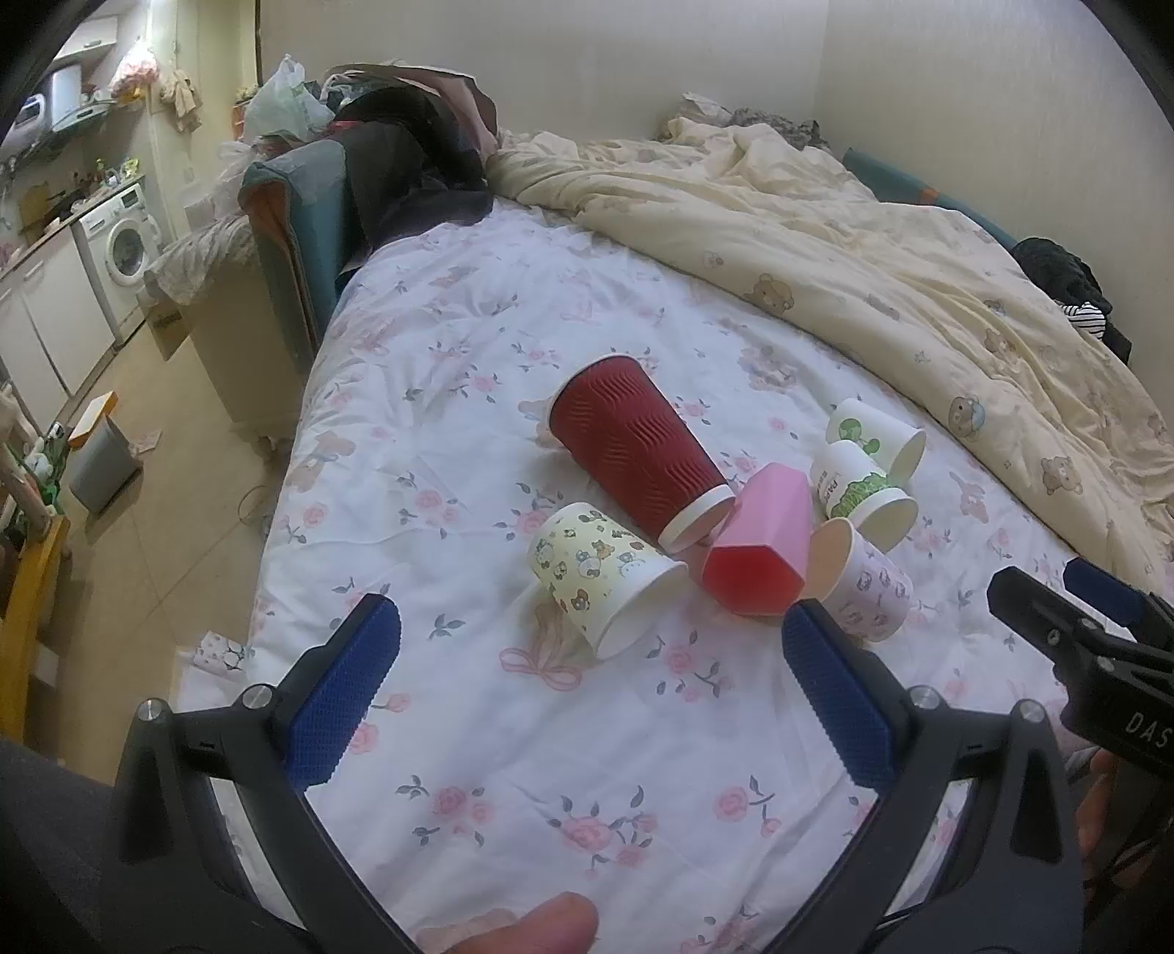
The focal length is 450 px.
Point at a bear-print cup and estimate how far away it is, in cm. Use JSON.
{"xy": [613, 584], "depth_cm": 21.5}
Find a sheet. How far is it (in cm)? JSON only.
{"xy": [695, 787], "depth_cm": 19.6}
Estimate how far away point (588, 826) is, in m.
0.176
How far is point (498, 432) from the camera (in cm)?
35.9
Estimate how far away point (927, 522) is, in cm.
32.3
